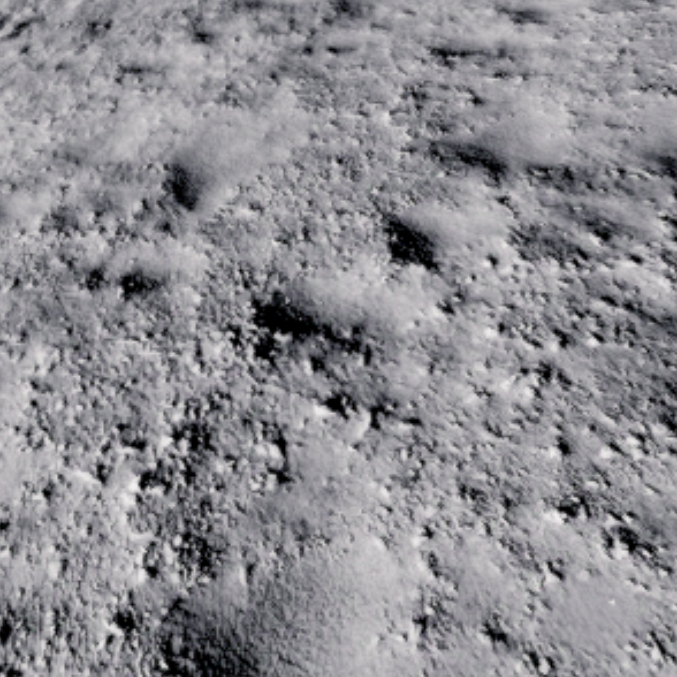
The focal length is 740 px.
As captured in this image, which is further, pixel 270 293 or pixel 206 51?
pixel 206 51

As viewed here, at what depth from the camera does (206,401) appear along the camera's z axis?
4252 millimetres

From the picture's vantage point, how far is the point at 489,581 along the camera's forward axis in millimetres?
3102

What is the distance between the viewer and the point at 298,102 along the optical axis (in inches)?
280

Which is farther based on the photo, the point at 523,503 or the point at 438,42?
the point at 438,42

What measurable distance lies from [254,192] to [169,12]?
6030 millimetres

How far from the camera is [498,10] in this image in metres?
7.91

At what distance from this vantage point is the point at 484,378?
12.9ft

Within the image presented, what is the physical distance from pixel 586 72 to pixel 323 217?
9.36 ft

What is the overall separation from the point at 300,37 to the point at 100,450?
20.1ft

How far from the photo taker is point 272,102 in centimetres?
725

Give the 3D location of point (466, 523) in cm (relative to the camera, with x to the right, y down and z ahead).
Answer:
(56, 79, 332)

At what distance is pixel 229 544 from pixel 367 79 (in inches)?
205

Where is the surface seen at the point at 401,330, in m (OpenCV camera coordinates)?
(0.37, -0.07, 4.36)

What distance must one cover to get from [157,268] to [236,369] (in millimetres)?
1454

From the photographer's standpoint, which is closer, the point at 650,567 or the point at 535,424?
the point at 650,567

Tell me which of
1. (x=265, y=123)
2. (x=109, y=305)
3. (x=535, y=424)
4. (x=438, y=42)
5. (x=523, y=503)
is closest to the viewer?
(x=523, y=503)

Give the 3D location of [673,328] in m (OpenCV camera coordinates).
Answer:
(1.77, -0.07, 3.93)

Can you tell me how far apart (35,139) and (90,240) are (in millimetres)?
2703

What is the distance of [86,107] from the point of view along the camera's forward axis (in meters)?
8.29

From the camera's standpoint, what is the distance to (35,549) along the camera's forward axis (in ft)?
12.2

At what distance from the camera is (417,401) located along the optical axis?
3916 millimetres

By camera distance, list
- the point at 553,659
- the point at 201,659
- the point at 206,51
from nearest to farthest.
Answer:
the point at 553,659 < the point at 201,659 < the point at 206,51
